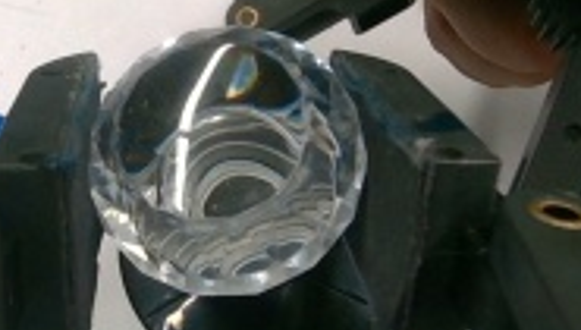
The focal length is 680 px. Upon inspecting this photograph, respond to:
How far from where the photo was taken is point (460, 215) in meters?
0.085

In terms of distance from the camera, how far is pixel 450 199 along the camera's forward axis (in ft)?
0.273

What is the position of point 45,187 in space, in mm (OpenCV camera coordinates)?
(-28, 3, 76)

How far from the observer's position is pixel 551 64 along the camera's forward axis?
176mm

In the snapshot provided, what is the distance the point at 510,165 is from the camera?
0.872 ft

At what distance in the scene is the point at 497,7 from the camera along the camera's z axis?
173 mm

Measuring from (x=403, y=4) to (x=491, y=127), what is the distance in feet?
0.375

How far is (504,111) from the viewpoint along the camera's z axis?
28.2cm

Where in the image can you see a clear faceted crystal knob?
[227, 161]

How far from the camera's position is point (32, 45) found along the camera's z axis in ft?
0.883

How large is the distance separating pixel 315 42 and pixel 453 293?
0.210m

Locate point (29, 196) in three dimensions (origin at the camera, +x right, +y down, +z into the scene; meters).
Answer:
(-0.030, 0.004, 0.076)

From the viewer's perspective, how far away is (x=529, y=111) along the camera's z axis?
0.284 meters
